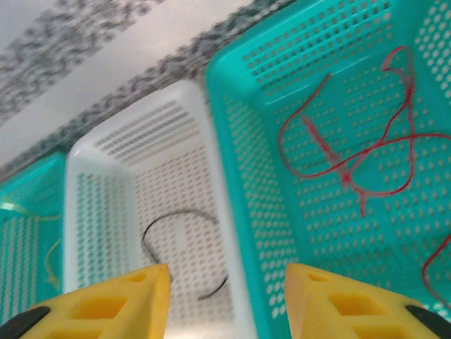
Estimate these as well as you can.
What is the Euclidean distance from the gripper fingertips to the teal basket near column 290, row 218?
About 26.5 cm

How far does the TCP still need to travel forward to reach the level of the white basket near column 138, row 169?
About 38.2 cm

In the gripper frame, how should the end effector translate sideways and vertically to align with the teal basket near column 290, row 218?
8.1 cm right; 12.9 cm down

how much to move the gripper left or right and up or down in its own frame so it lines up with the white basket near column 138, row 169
15.5 cm left; 13.8 cm down

